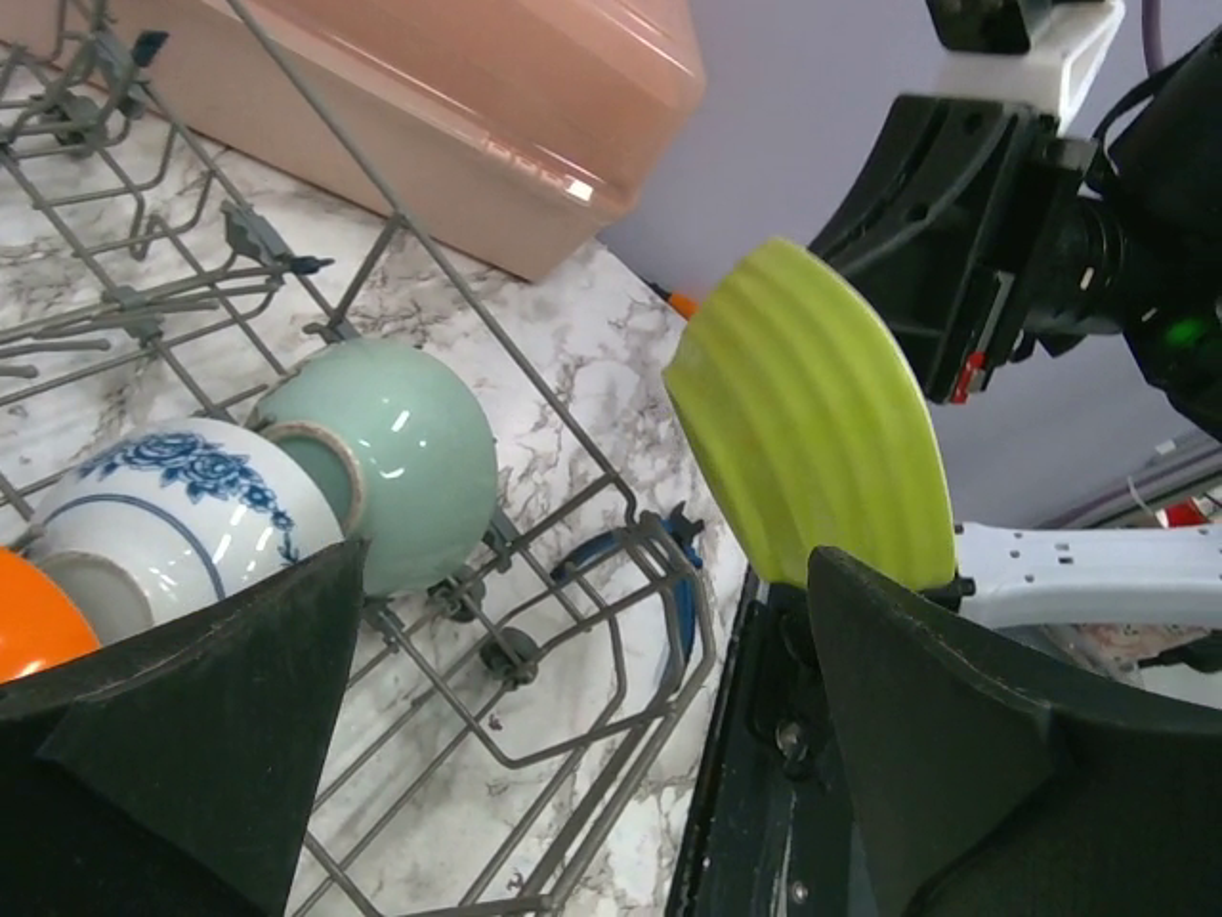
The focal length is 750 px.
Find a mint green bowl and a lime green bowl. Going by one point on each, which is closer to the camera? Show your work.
Mint green bowl: pixel (388, 430), depth ≈ 29.9 cm
Lime green bowl: pixel (795, 392), depth ≈ 18.2 cm
Comparison: 18.2 < 29.9
Answer: lime green bowl
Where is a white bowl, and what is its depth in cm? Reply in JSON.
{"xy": [184, 514], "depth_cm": 23.9}
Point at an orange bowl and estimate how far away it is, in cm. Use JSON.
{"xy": [44, 631], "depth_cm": 20.5}
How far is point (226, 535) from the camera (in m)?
0.242
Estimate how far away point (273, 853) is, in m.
0.110
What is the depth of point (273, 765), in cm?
11.0
